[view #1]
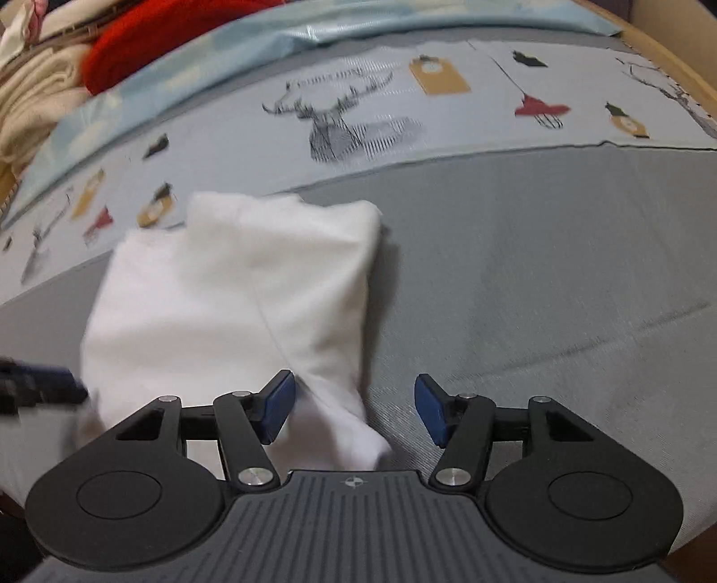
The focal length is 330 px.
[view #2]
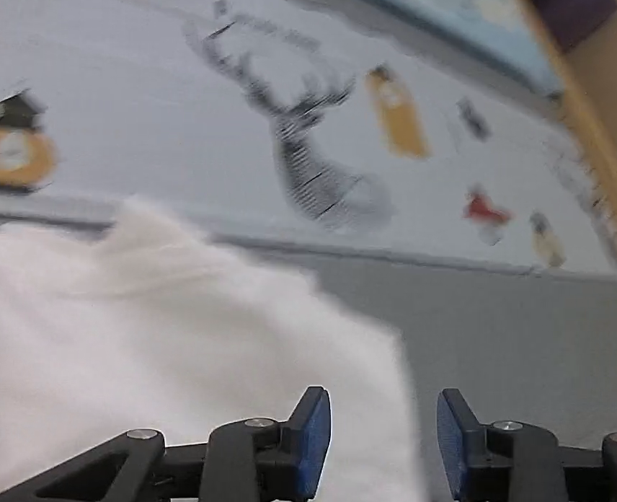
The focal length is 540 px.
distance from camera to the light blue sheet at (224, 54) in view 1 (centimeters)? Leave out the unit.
54.3

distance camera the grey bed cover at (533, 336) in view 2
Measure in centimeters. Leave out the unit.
50.8

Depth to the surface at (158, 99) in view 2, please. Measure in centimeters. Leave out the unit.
37.3

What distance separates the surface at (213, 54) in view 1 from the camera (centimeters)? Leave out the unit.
56.0

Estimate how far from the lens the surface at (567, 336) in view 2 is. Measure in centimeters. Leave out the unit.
55.3

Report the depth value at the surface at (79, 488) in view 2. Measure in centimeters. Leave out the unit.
8.3

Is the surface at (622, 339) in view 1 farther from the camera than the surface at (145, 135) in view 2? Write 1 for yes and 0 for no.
0

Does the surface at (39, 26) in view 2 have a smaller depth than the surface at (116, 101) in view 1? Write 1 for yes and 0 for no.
1

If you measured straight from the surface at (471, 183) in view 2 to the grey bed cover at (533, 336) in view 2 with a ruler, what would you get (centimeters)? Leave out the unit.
18.5

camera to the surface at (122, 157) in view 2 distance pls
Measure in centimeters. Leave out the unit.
33.0

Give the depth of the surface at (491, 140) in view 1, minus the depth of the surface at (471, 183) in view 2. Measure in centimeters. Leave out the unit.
-29.6

